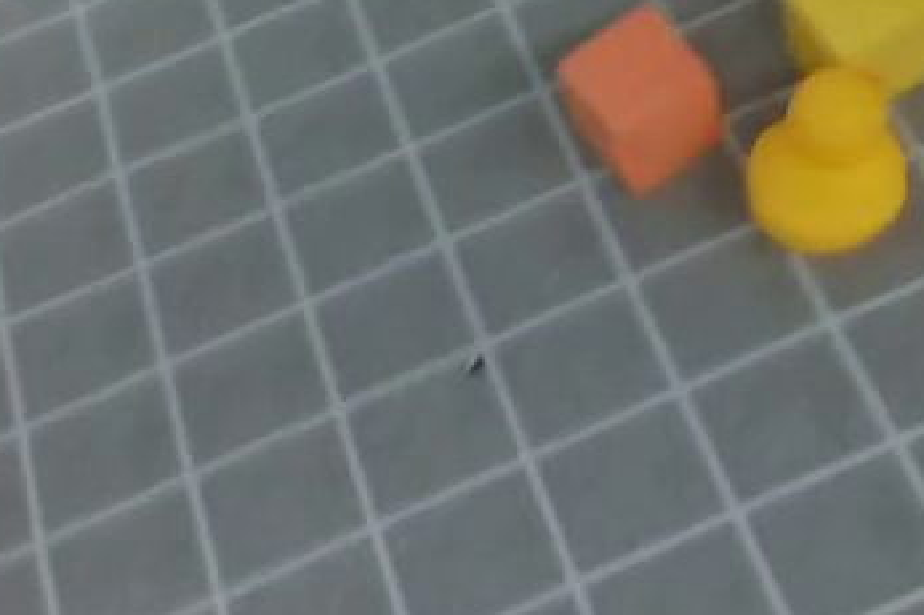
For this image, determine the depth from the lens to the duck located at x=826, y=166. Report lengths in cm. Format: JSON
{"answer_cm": 47.6}

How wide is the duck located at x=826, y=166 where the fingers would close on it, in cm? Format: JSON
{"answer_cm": 4.7}

